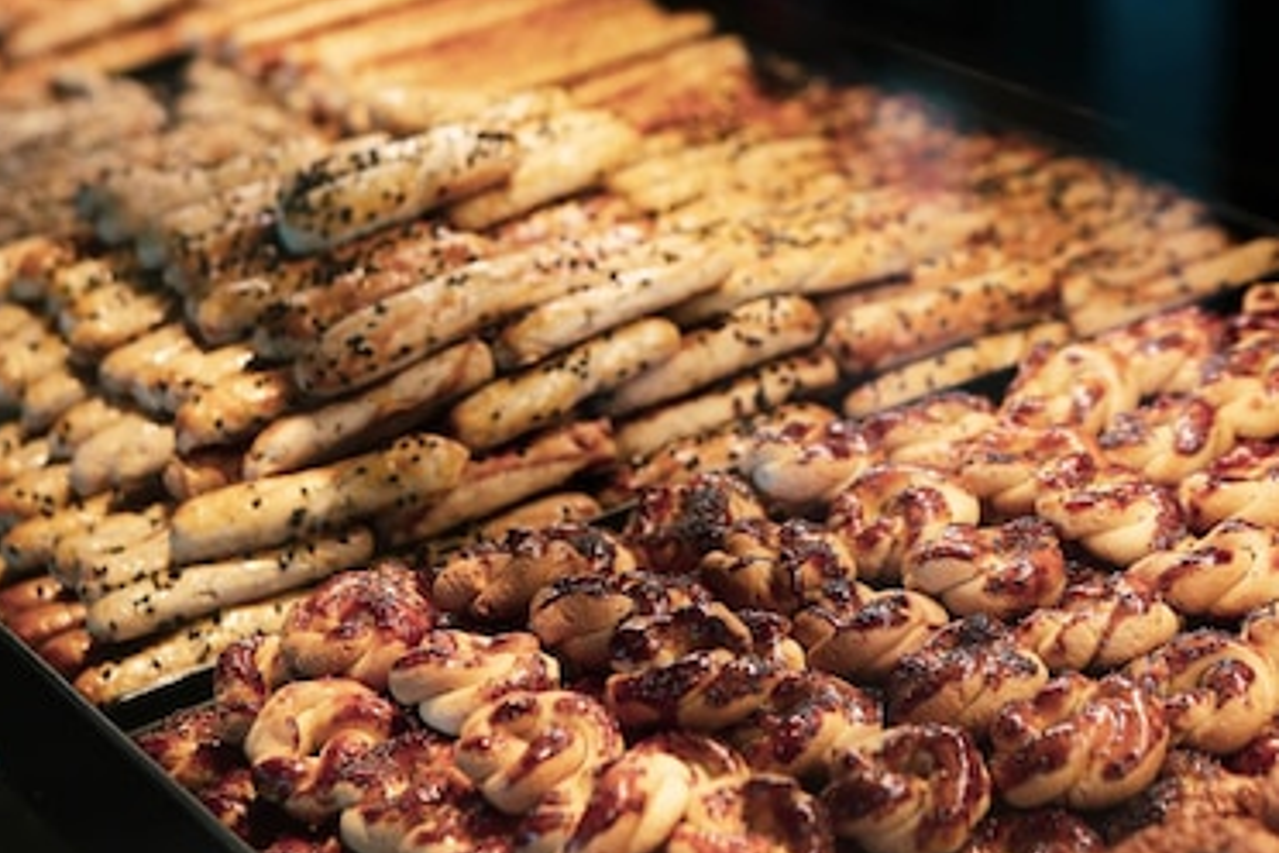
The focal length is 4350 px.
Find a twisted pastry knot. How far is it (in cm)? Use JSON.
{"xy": [527, 569], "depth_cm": 117.0}
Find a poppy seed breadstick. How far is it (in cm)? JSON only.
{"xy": [314, 500], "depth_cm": 125.8}
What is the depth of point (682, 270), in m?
1.32
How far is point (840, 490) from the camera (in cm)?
120.0
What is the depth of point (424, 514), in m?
1.25
